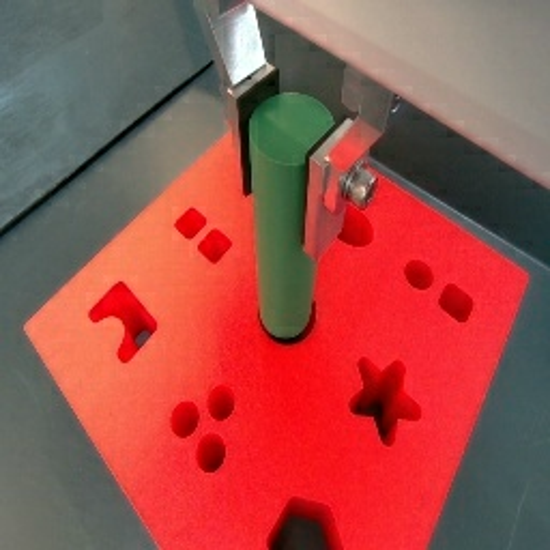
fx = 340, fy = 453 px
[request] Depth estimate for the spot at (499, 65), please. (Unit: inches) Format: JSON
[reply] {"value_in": 2.4}
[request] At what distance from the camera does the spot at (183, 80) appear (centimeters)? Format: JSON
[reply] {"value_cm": 39.2}
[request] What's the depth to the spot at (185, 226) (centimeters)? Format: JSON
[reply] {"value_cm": 24.6}
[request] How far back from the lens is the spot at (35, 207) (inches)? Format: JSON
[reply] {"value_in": 12.5}
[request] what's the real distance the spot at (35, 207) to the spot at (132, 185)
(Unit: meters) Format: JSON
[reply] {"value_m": 0.091}
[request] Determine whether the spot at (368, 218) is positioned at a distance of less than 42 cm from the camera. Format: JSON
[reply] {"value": true}
